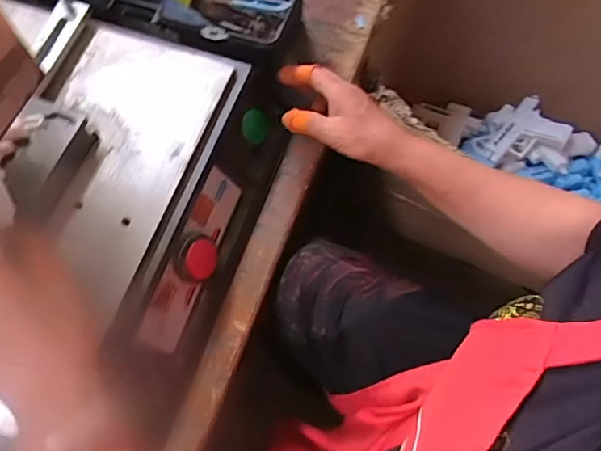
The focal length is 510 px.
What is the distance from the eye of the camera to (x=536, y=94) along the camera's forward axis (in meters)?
0.957

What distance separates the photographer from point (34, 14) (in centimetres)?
51.4

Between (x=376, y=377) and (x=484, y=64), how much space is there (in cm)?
67.1

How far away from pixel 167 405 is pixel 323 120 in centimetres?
29.7

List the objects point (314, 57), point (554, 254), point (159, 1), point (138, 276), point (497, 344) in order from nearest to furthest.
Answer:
point (497, 344)
point (138, 276)
point (554, 254)
point (159, 1)
point (314, 57)

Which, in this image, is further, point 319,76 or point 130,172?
point 319,76

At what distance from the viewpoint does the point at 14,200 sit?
15.95 inches

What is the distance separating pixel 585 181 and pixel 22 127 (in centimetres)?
91.4

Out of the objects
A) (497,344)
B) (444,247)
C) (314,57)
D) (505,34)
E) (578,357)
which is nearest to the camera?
(578,357)

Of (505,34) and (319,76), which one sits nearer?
(319,76)

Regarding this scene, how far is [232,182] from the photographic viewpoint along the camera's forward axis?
19.47 inches

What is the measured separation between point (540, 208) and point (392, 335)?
17.9 cm

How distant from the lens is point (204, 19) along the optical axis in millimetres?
531

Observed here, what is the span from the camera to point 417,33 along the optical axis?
2.952 feet

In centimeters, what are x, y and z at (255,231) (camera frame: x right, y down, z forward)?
(-4.5, 0.6, 51.7)

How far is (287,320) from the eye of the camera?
507mm

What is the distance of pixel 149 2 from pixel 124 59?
0.222 feet

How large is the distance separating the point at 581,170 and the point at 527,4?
1.059 ft

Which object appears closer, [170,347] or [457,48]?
[170,347]

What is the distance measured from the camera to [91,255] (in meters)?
0.409

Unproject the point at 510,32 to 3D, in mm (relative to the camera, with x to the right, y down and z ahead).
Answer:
(352, -323, 859)

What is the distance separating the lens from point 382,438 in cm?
48.9

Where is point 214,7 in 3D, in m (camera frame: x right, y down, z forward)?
(-0.092, -0.232, 0.545)
